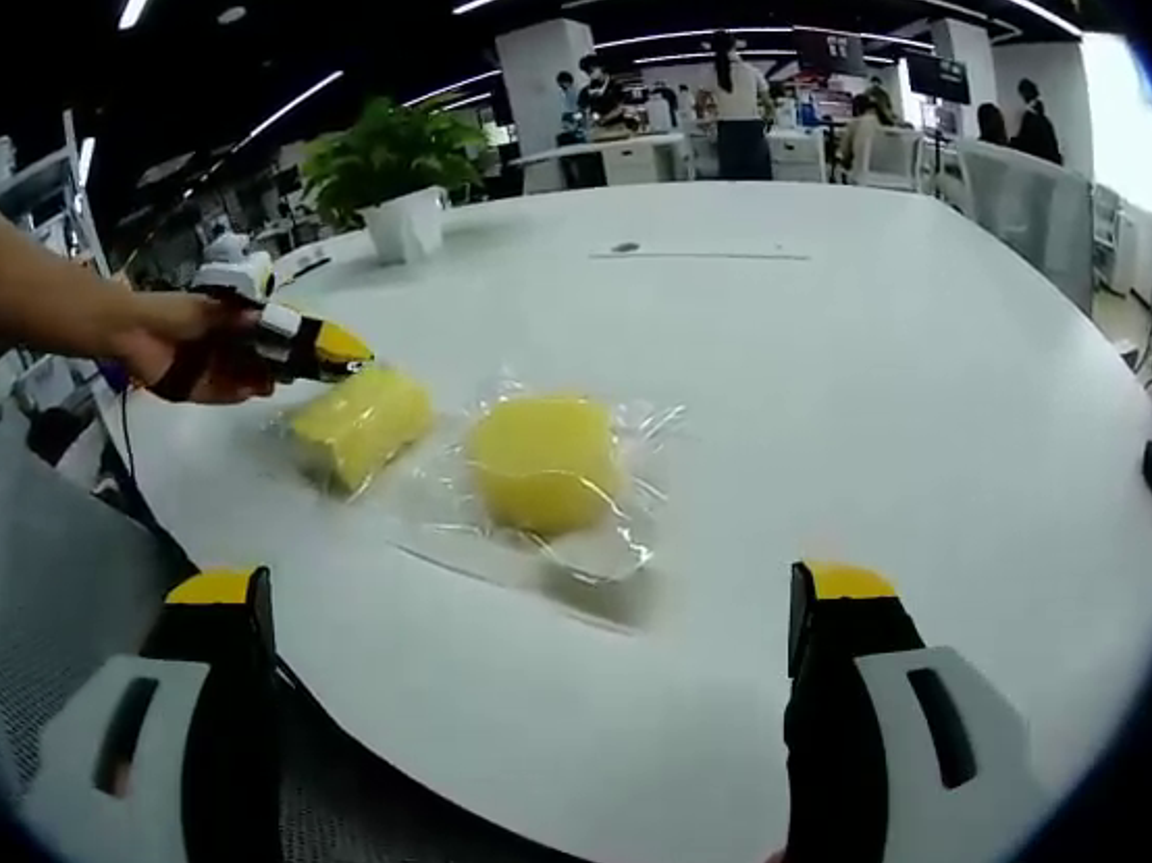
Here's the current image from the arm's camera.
Quick one: the yellow silicone block at x=543, y=450 wider than 150 mm? nope
Moving the yellow silicone block at x=543, y=450 toward the potted plant: up or down, as seen in the picture? up
quick depth q: does the potted plant need to go farther from the cam or closer to the cam to get to the yellow silicone block at x=543, y=450? closer
